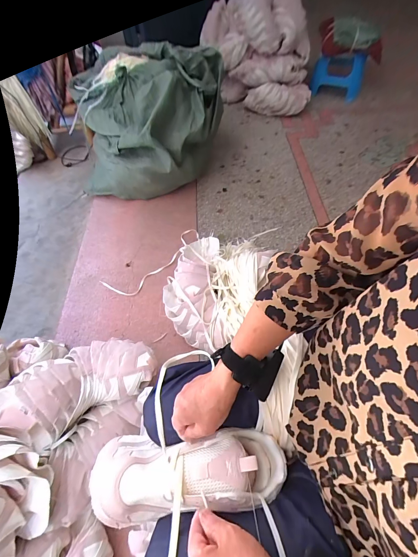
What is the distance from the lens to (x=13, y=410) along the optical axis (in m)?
0.640

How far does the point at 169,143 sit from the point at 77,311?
732mm

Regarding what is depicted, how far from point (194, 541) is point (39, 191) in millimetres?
1560

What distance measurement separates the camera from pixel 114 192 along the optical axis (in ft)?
4.087

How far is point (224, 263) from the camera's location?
3.003 ft

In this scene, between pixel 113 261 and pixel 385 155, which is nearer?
pixel 113 261

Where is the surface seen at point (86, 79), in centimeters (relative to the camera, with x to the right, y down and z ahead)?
(-54.3, -88.3, 116.8)

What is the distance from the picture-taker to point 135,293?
1009mm

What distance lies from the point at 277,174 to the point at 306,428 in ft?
4.385

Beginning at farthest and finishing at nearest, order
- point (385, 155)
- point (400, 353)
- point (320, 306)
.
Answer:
1. point (385, 155)
2. point (320, 306)
3. point (400, 353)

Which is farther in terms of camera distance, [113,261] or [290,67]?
[290,67]

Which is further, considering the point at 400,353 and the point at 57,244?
the point at 57,244

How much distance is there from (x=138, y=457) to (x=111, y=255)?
2.877ft

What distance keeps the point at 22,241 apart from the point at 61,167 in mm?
514

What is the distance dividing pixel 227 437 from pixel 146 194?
1118 millimetres

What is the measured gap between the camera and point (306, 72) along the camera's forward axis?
1.820m

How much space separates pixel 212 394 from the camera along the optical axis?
12.66 inches

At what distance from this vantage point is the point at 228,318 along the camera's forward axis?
742mm

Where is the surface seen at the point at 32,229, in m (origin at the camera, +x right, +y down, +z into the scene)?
(-0.848, -0.237, 1.266)

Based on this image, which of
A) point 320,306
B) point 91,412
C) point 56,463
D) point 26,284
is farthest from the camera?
point 26,284

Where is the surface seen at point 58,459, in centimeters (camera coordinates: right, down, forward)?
(-34.3, 41.3, 60.2)

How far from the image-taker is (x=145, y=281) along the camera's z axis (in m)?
1.042

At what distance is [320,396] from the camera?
31.5cm
